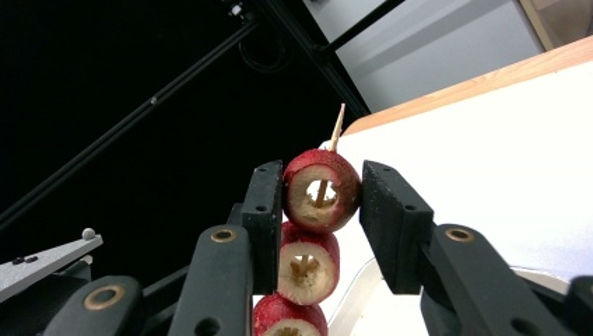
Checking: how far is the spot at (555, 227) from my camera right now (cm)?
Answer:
Approximately 18.7 centimetres.
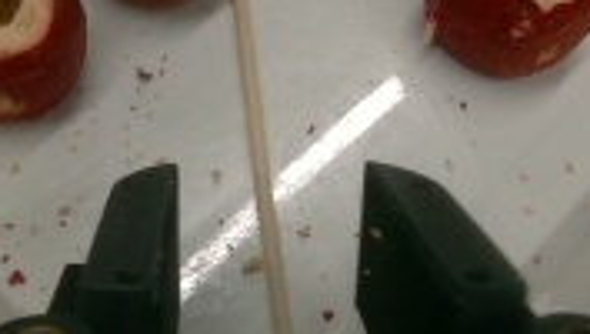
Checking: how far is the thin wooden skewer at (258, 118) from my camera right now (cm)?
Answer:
Approximately 13.3 centimetres.
